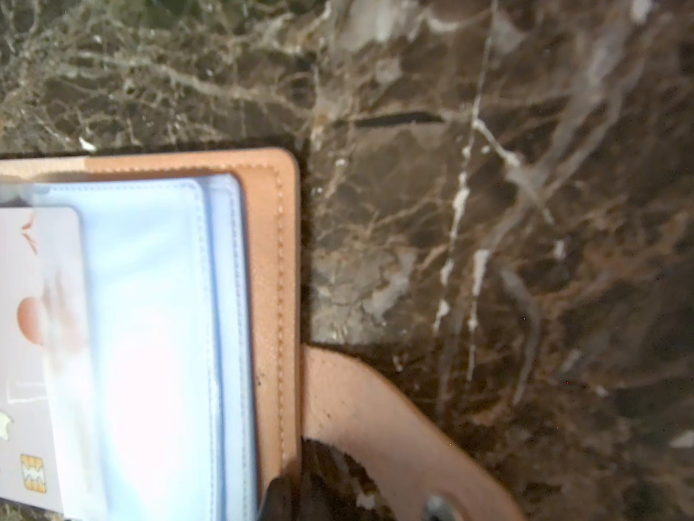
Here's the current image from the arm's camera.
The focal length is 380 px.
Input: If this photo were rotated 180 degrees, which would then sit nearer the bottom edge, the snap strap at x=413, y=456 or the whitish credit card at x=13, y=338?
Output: The whitish credit card
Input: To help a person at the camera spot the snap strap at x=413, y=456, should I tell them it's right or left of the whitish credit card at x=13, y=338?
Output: Right
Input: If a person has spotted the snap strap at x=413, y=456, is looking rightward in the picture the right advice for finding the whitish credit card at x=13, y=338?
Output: No
